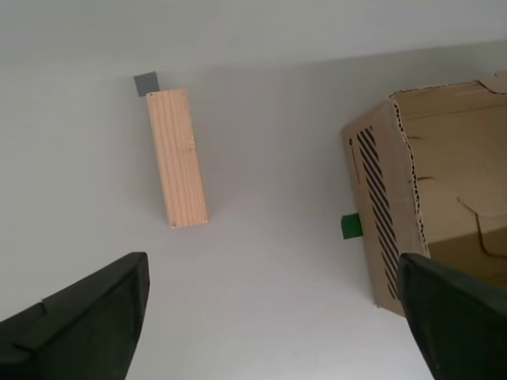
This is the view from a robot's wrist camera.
> How wide is the wooden block at [170, 117] from the gripper's point of view?
approximately 34 mm
> What's the biggest dimension of the wooden block at [170, 117]?
approximately 121 mm
